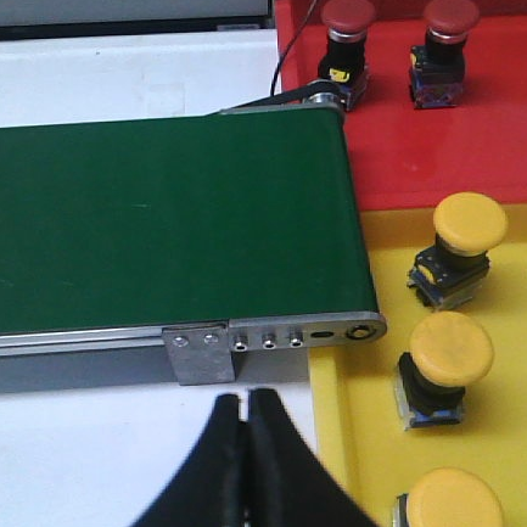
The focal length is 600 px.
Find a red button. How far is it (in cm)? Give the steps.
Position in the image: (358, 17)
Edge pixels: (321, 15), (375, 15)
Apparent size = 375 - 321 = 54 px
True size ≈ 3.7 cm
Depth = focal length · true size / apparent size = 600 · 3.7 / 54 = 41.1 cm
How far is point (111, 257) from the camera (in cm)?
32.5
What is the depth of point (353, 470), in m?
0.315
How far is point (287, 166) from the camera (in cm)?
35.5
